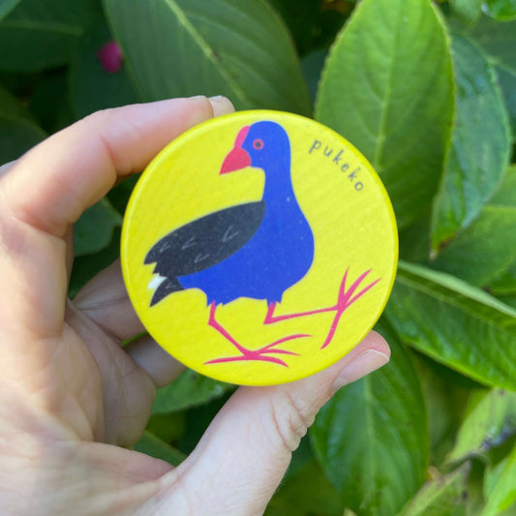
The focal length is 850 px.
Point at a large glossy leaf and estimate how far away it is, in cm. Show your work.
Location: (470, 143)
Edges: (449, 238), (482, 54)
Size in the image = sqrt((482 - 449)^2 + (238 - 54)^2) = 187 px
True size ≈ 5.3 cm
Depth = focal length * true size / size in the image = 850 * 5.3 / 187 = 24.1 cm
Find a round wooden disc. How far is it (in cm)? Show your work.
Location: (258, 248)
Edges: (133, 302), (384, 192)
Size in the image = sqrt((384 - 133)^2 + (302 - 192)^2) = 274 px
True size ≈ 6.3 cm
Depth = focal length * true size / size in the image = 850 * 6.3 / 274 = 19.5 cm
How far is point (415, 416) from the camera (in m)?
0.245
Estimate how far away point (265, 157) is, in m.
0.191
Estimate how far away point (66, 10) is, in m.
0.296
